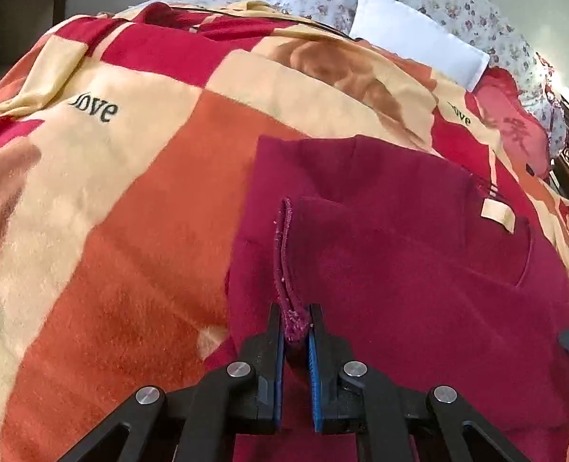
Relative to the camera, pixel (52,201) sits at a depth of 0.129 m.
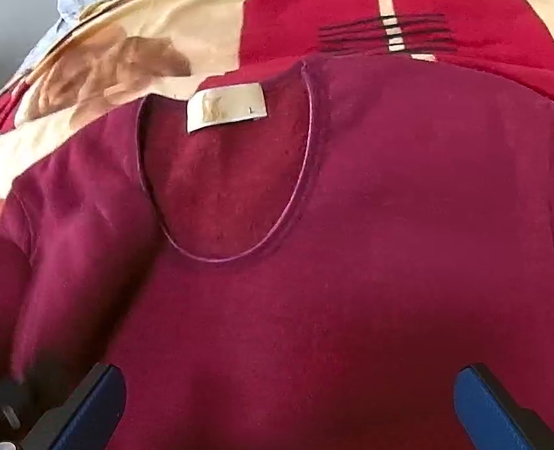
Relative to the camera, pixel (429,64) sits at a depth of 0.160 m.
